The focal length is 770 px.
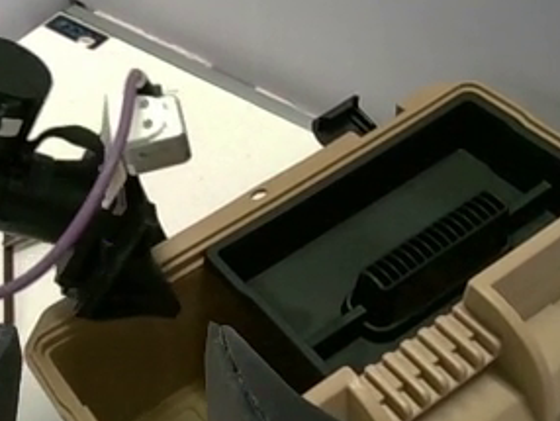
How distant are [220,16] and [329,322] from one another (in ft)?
1.650

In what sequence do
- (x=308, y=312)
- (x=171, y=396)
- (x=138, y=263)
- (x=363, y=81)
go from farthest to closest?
(x=363, y=81)
(x=171, y=396)
(x=308, y=312)
(x=138, y=263)

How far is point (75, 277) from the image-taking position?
0.504m

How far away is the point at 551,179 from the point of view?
639 millimetres

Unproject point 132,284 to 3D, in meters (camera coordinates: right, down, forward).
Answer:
(-0.103, 0.052, 0.525)

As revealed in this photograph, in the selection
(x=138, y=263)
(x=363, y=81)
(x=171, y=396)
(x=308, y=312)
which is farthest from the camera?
(x=363, y=81)

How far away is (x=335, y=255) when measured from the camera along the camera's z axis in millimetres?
637

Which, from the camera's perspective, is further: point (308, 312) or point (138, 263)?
point (308, 312)

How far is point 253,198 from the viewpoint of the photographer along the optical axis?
0.620 meters

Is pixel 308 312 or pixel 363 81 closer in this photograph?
pixel 308 312

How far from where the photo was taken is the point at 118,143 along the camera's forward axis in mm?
447

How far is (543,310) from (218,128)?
69.2cm

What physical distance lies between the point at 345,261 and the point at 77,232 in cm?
24.7

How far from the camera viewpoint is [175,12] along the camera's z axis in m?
1.016

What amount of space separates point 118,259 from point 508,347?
0.951ft

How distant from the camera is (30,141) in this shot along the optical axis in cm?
45.7

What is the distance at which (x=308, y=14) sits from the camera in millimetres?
868

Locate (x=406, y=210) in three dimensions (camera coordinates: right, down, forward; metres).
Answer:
(0.102, 0.001, 0.665)

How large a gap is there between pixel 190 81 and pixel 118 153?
0.567 m

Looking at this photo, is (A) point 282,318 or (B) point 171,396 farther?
(B) point 171,396

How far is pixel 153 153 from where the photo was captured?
460 mm

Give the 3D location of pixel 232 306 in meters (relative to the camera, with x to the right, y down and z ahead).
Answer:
(-0.038, 0.075, 0.599)

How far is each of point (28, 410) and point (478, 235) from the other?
422 mm
